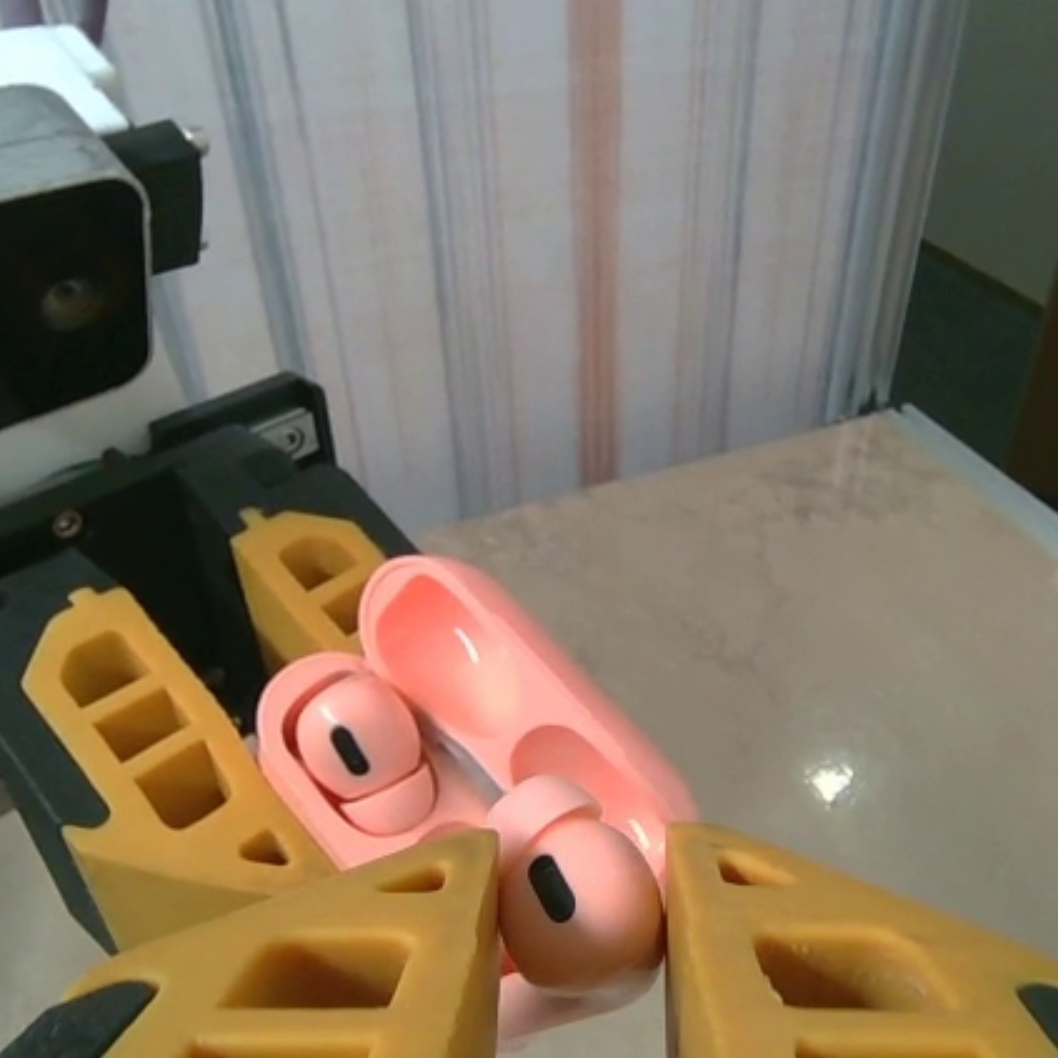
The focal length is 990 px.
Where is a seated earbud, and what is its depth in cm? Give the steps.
Pixel: (361, 746)
Edges: (323, 688), (413, 823)
Span in pixels = sqrt((413 - 323)^2 + (823 - 688)^2) = 162 px
Physical span ≈ 2.2 cm
Depth = focal length * physical span / span in pixels = 990 * 2.2 / 162 = 13.4 cm
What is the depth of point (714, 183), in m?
0.729
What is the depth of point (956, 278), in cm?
304.8
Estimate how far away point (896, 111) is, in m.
0.731
